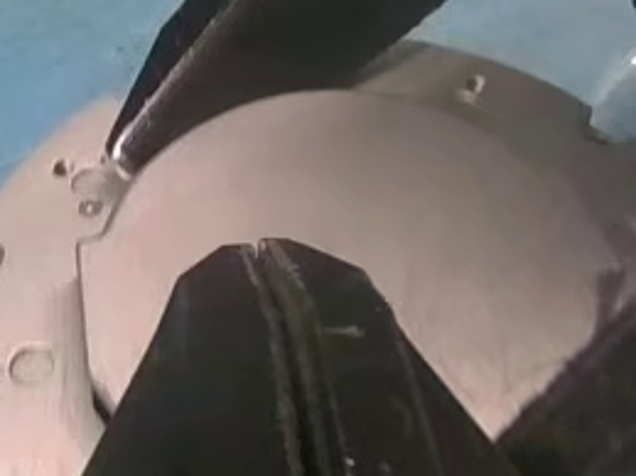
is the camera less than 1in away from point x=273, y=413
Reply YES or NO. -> NO.
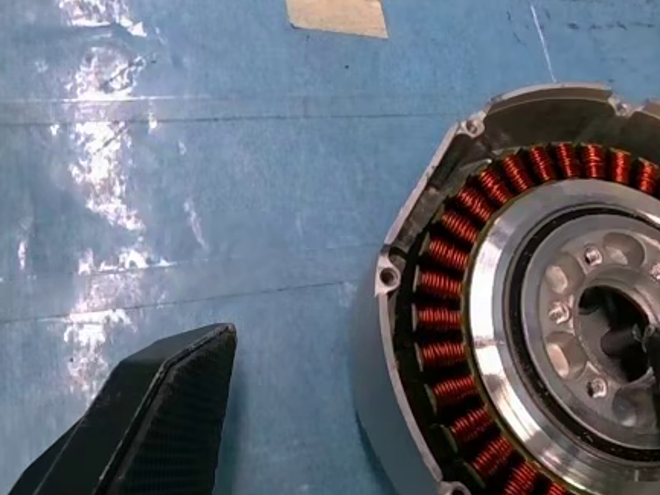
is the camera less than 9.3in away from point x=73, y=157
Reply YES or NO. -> YES.
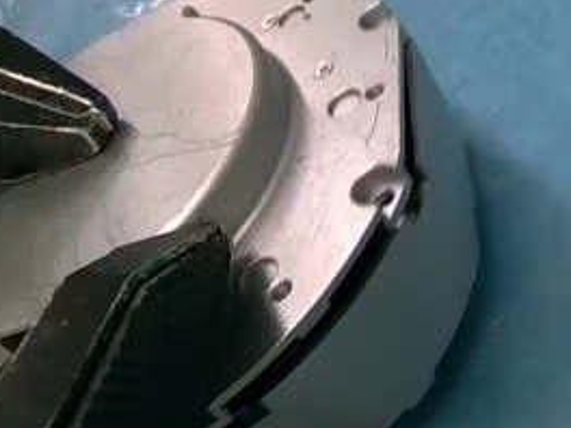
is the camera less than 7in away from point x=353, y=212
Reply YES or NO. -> YES.
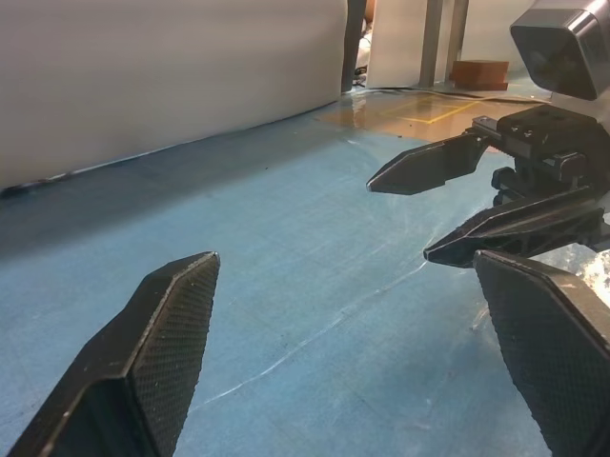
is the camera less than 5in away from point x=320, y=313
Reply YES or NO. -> NO.
